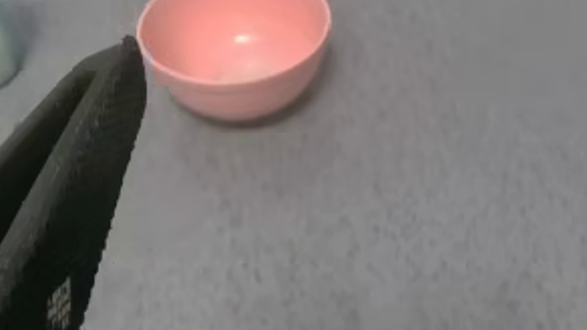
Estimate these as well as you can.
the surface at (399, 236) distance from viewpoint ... 44.7cm
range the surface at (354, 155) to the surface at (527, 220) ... 13.2cm
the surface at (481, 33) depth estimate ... 58.4cm
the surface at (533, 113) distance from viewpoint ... 51.3cm
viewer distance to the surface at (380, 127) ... 51.3cm
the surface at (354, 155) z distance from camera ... 49.6cm
